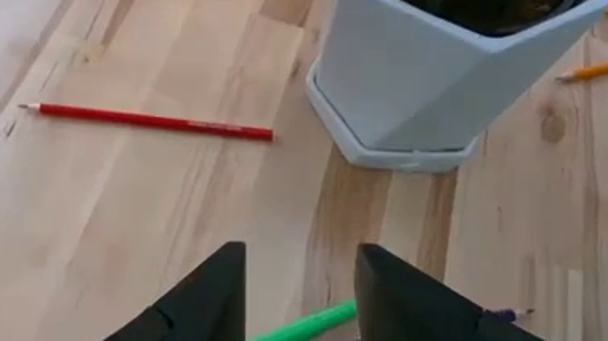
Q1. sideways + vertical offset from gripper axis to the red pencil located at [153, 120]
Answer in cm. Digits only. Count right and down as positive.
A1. -9, 3

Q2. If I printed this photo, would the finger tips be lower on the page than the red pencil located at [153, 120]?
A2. yes

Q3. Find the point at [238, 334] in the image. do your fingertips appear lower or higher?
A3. higher

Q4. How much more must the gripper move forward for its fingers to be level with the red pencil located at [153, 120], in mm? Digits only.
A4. 249

